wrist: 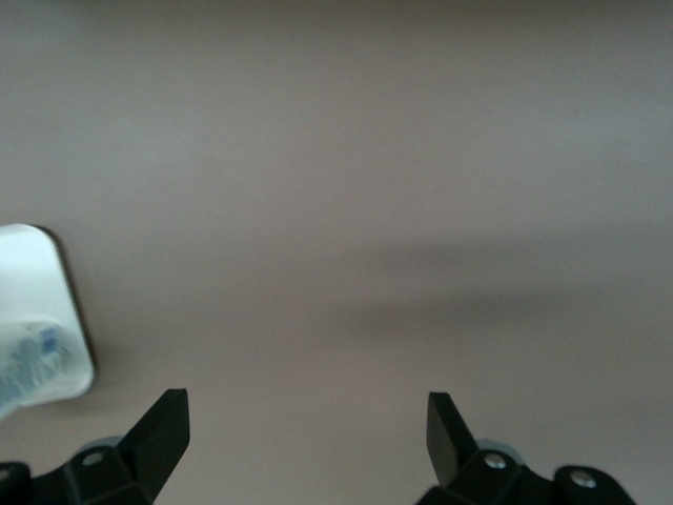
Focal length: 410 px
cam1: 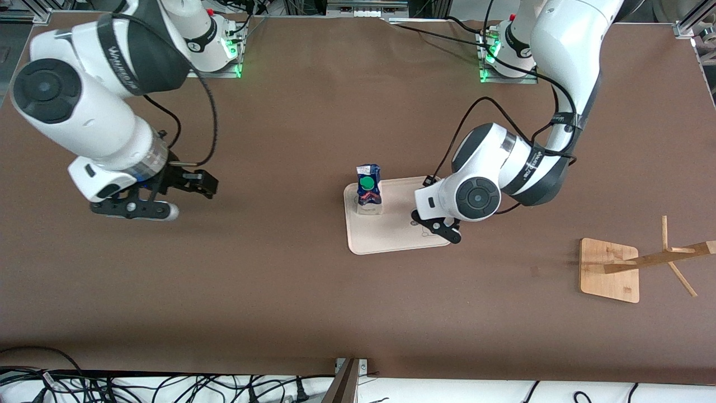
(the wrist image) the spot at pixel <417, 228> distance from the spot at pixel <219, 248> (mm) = 246
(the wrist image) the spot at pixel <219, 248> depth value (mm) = 500
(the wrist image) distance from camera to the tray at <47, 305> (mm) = 504
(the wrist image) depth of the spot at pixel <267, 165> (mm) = 485
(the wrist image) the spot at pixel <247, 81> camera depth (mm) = 469
